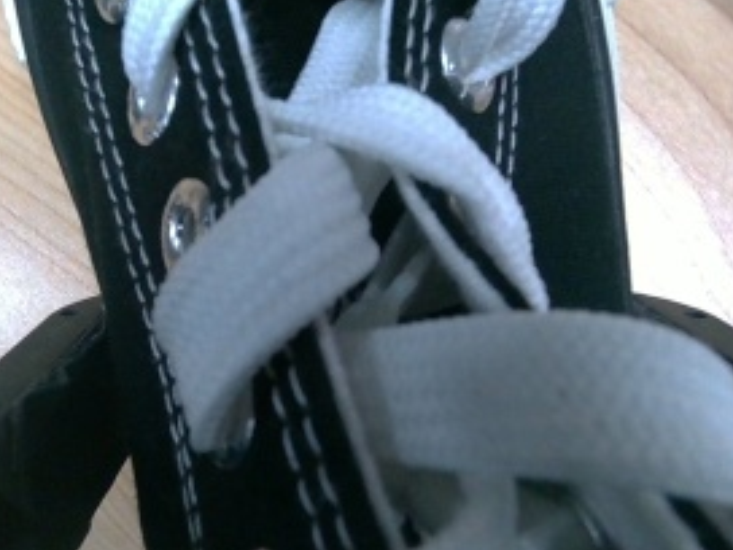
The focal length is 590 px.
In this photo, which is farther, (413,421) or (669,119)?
(669,119)

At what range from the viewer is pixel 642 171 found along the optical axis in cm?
12.0

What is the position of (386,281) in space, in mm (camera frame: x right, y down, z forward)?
(2, 1, 59)

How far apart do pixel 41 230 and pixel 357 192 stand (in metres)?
0.092

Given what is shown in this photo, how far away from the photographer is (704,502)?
0.049m

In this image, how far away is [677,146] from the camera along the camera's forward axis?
120mm

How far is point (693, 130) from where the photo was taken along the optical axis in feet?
0.394

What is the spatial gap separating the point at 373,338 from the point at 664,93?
3.82 inches

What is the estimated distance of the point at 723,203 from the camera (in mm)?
121

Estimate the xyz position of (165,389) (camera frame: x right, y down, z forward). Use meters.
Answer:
(-0.021, 0.012, 0.059)

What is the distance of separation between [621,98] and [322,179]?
90mm

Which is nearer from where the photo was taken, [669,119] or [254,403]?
[254,403]

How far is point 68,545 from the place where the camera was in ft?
0.223

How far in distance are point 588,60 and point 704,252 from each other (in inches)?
2.73

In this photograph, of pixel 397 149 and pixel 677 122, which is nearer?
pixel 397 149

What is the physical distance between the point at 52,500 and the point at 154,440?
0.058 ft

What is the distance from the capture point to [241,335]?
5.1cm

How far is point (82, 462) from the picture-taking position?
0.233 feet

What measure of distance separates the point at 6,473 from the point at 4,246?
72mm

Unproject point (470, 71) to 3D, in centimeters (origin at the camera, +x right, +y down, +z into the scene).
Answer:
(1.1, -2.2, 6.5)

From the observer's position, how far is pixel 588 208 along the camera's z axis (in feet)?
0.233
